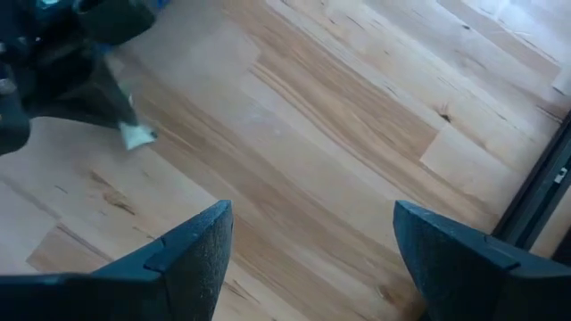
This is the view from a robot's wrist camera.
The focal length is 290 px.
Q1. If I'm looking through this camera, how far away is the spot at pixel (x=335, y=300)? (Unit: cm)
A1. 24.1 cm or so.

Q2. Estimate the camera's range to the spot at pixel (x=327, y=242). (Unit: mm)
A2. Roughly 245 mm from the viewpoint.

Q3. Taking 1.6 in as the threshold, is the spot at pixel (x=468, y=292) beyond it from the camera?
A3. yes

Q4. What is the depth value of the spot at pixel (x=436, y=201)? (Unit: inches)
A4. Roughly 9.9 in from the viewpoint.

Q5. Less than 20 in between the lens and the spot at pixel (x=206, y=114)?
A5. yes

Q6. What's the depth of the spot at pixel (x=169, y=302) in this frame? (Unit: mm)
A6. The spot at pixel (x=169, y=302) sits about 60 mm away.

